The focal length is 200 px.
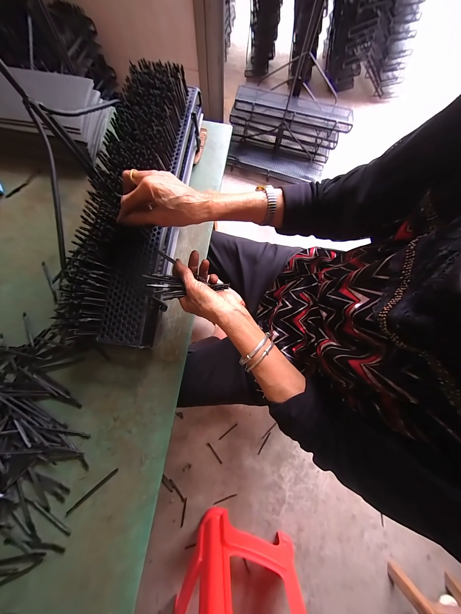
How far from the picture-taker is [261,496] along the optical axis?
0.875 m

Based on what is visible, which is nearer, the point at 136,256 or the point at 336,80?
the point at 136,256

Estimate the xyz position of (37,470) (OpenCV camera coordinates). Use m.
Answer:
(-0.343, 0.291, 0.364)

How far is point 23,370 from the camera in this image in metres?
0.403

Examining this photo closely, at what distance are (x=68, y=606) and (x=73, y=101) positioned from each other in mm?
1021

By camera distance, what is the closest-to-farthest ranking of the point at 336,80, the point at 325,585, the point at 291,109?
the point at 325,585 → the point at 291,109 → the point at 336,80

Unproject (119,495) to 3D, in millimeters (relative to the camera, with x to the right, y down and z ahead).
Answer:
(-199, 337, 366)

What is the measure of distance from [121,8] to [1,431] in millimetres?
1792

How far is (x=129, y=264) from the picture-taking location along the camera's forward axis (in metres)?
0.383

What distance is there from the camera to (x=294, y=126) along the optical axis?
3.720ft

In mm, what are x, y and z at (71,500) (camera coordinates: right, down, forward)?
(-280, 341, 360)

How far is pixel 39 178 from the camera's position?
19.75 inches

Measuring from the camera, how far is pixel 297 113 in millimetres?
1069

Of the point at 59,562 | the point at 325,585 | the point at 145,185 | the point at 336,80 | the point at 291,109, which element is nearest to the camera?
the point at 145,185

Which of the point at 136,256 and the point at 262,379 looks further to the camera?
the point at 136,256

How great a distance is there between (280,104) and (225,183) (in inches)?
21.13

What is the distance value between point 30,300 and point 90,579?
518 mm

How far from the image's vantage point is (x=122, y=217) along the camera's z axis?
31.5 cm

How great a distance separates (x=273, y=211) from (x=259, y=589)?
4.353ft

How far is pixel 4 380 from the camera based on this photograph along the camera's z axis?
397 mm

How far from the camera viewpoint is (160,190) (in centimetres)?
28.2

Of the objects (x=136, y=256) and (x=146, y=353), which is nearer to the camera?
(x=136, y=256)

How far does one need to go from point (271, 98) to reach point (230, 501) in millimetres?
2036
